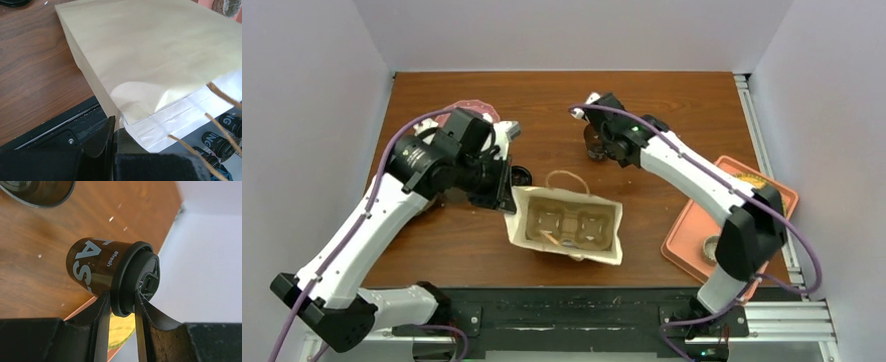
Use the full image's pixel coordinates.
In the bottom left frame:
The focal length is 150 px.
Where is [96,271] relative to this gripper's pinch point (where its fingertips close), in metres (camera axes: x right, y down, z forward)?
(-0.029, -0.021, 0.011)

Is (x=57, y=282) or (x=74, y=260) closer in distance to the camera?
(x=74, y=260)

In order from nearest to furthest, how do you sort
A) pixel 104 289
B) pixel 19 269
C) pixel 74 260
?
pixel 104 289 → pixel 74 260 → pixel 19 269

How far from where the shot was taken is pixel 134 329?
1.746 feet

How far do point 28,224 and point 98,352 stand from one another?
0.814 feet

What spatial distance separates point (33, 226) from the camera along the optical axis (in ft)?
0.799

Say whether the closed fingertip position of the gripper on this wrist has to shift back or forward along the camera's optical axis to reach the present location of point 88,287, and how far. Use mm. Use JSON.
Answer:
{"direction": "forward", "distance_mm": 24}

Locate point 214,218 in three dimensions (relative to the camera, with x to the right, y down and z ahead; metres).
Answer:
(0.350, -0.216, 0.569)

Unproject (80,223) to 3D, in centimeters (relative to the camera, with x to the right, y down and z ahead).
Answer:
(-8.9, -10.2, 30.2)

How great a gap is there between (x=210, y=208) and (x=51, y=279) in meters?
0.596

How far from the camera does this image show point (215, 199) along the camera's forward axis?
503 millimetres

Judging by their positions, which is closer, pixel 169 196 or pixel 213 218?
pixel 169 196

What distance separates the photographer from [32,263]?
0.259 metres

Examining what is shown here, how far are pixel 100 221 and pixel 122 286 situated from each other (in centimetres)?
23.9

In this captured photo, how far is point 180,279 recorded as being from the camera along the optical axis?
0.562m

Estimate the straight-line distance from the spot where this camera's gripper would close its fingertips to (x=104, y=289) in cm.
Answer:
2.0

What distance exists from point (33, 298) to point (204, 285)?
19.86 inches

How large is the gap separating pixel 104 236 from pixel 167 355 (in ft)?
1.107

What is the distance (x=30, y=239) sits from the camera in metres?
0.246

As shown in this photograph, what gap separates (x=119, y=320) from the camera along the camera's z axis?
0.465m

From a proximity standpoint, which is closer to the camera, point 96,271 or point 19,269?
point 96,271

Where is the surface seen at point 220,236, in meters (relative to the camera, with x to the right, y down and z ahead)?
(0.350, -0.135, 0.534)

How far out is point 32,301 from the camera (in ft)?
0.920

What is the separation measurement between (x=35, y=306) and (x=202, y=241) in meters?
0.579

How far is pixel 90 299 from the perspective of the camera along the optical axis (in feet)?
1.266

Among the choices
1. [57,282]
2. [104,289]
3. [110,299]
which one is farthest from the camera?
[57,282]

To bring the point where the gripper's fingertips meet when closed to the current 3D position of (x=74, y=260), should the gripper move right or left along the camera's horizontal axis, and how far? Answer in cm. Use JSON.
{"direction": "left", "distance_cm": 6.0}
